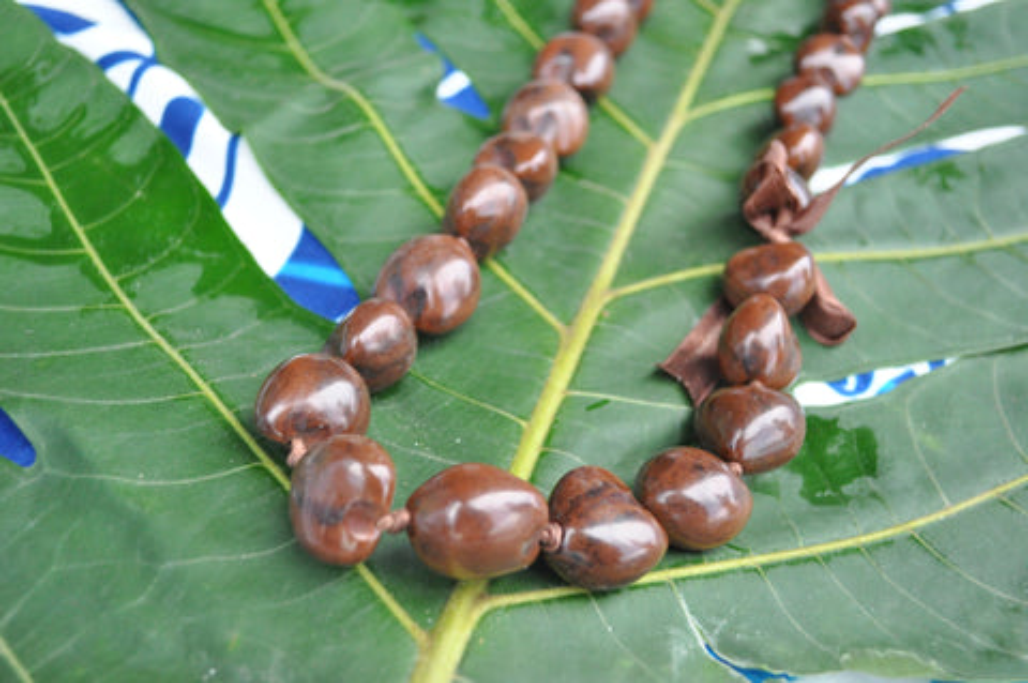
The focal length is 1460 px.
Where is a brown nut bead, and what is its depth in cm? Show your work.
Pixel: (476, 521)
Endpoints: (410, 521), (545, 523)
Size in the image = √((545 − 410)² + (523 − 521)²) = 135 px
True size ≈ 2.7 cm
Depth = focal length × true size / size in the image = 1460 × 2.7 / 135 = 29.2 cm
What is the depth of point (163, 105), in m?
0.396
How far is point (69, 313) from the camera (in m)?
0.328
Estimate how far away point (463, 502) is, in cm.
29.2
